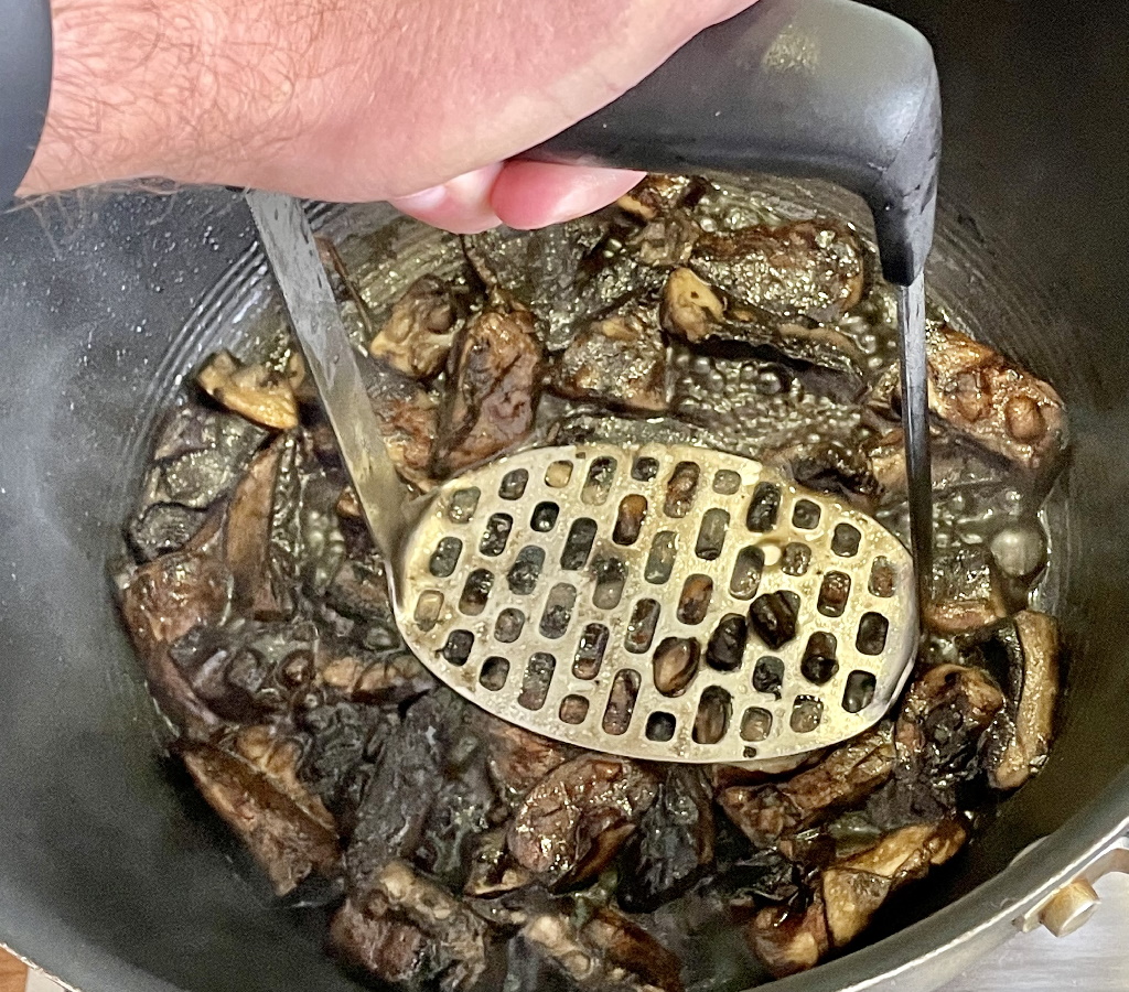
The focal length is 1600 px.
Question: Between the metal masher shaft near [918, 429] and the perforated masher head near [657, 603], how far is it? A rough figure will do.
Answer: 0.06 m

Question: So how long's the perforated masher head? A rough figure will do.
Answer: 0.10 m

Question: How far away does the perforated masher head sit from the point where this was shot? A rough figure will do.
Answer: 0.32 m

